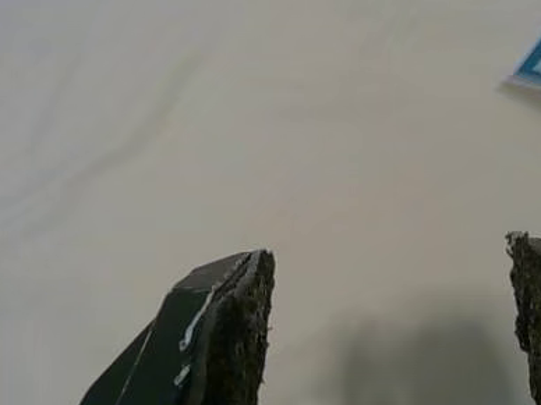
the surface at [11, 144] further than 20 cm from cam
yes
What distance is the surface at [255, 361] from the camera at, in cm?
9.9 cm
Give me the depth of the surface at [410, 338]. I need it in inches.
9.9 in
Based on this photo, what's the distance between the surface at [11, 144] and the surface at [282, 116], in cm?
19.8 cm
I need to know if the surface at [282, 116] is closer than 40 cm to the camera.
yes
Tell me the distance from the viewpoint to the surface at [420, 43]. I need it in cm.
30.3 cm
